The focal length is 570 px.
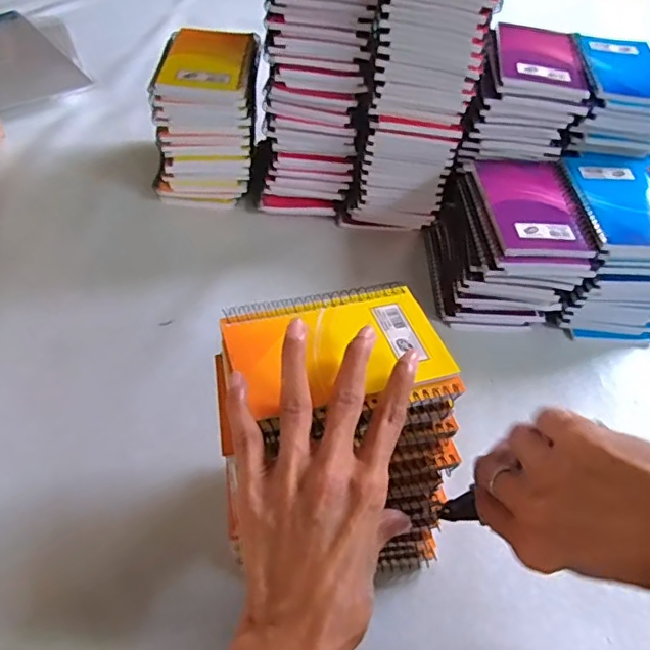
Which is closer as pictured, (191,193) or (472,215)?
(472,215)

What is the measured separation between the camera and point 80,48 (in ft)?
2.864

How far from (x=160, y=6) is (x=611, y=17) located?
3.336ft

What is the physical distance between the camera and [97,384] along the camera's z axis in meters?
0.491

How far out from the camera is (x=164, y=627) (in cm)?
37.4

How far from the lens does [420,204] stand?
2.040 ft

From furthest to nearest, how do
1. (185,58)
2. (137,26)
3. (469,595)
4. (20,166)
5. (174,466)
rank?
(137,26) > (20,166) > (185,58) > (174,466) > (469,595)

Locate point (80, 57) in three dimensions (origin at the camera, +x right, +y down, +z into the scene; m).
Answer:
(-0.363, -0.396, 0.851)

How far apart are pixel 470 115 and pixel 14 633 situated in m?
0.566

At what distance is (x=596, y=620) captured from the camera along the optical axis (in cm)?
38.9

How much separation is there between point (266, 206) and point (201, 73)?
6.08 inches

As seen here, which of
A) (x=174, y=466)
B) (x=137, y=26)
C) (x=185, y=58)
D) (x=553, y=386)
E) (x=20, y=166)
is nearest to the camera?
(x=174, y=466)

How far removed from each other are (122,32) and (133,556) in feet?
2.783

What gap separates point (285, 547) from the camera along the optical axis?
27.3 cm

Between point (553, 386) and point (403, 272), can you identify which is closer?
point (553, 386)

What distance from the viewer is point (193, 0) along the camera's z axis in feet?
3.359

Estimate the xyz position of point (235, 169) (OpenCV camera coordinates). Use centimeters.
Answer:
(-9.8, -17.0, 62.8)

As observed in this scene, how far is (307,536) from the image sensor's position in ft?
0.899

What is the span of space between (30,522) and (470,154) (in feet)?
1.682

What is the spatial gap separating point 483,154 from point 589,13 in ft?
3.539

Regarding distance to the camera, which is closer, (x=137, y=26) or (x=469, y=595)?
(x=469, y=595)

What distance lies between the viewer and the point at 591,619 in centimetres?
38.9

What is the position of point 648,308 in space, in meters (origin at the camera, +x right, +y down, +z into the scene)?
(0.310, -0.016, 0.551)
